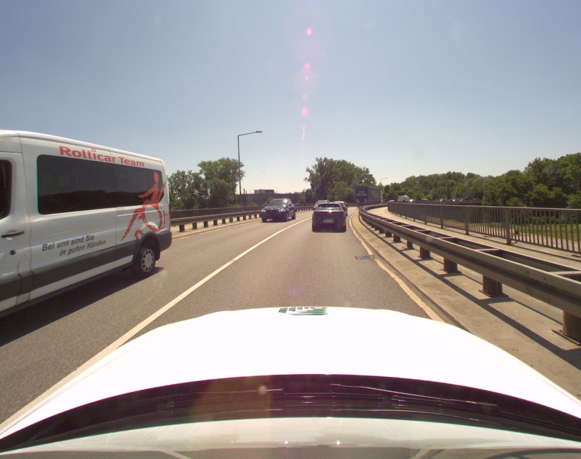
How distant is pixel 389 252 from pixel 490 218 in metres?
3.61

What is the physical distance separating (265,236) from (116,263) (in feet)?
25.9

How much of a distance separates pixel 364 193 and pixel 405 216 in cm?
3382

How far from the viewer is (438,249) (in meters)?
5.26

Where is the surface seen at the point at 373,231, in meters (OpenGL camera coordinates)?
(3.78, -0.05, -13.46)

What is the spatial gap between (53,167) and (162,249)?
117 inches

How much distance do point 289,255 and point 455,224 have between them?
7114mm

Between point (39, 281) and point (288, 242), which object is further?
point (288, 242)

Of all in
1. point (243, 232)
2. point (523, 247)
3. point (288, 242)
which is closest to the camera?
point (523, 247)

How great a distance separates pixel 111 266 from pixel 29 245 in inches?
59.8

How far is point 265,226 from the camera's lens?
18310 millimetres

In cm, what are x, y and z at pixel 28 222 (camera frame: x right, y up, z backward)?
(-313, 10, -369)

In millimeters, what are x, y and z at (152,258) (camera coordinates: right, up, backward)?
(-2824, -564, -6349)

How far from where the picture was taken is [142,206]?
5793 mm

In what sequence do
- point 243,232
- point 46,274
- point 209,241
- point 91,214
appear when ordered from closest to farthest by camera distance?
point 46,274 < point 91,214 < point 209,241 < point 243,232

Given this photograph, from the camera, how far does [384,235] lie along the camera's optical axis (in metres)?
11.6

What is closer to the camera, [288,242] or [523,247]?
[523,247]

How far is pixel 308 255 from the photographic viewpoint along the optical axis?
327 inches

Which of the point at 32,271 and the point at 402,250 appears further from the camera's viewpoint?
the point at 402,250

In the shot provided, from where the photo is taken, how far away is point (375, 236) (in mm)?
11496

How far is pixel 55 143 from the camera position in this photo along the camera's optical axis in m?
3.96

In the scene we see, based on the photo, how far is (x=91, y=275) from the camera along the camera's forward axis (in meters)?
4.64

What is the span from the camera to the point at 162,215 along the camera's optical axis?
21.5ft
